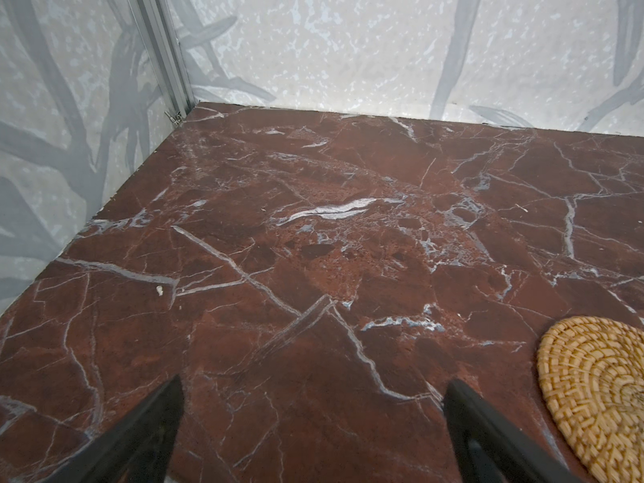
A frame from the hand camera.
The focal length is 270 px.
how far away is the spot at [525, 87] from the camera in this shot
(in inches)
That's 14.7 in.
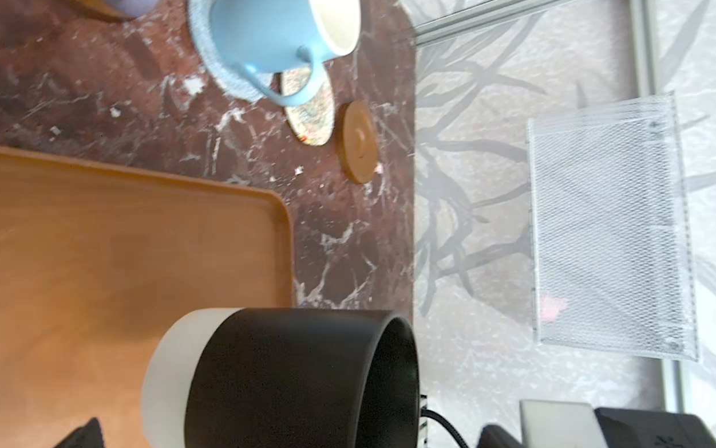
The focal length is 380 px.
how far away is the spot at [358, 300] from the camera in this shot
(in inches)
That's 21.8 in.
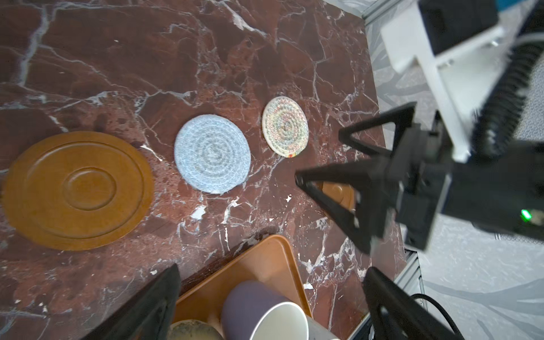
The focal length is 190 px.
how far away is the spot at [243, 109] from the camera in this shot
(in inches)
That's 12.1 in.
